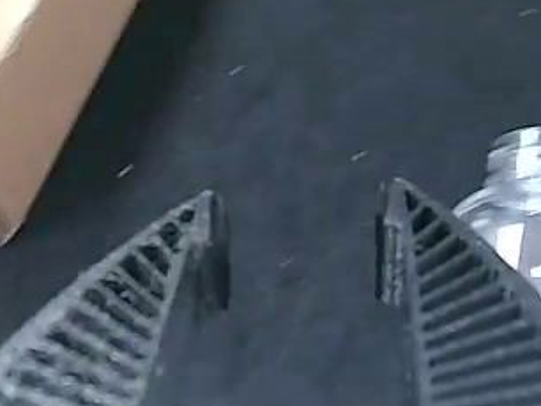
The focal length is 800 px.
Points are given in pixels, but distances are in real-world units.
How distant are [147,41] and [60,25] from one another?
0.044 meters

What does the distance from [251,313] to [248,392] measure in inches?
0.81

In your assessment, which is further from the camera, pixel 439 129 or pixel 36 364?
pixel 439 129

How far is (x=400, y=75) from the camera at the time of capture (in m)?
0.245

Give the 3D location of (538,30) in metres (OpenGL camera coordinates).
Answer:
(0.084, 0.054, -0.245)

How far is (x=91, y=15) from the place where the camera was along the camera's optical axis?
23.7 cm

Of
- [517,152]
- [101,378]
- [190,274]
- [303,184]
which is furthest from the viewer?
[303,184]

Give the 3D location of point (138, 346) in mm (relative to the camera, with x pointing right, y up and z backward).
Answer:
(-16, -18, -102)

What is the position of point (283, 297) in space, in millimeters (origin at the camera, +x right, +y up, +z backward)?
(4, -26, -222)

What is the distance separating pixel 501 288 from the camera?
106mm

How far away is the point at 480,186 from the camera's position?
0.748 ft

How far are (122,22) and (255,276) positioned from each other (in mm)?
98

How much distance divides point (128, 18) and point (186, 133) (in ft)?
0.158

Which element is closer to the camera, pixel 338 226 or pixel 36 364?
pixel 36 364

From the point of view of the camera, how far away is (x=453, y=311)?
0.341ft

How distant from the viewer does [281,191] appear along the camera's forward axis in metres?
0.235

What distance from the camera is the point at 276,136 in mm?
242

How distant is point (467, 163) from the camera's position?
0.757ft

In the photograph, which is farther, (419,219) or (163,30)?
(163,30)

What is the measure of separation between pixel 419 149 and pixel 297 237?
45 millimetres

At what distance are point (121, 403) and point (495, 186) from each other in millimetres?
134

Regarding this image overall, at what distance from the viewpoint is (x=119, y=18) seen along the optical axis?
10.08 inches

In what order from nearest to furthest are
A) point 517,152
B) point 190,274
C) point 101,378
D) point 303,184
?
1. point 101,378
2. point 190,274
3. point 517,152
4. point 303,184
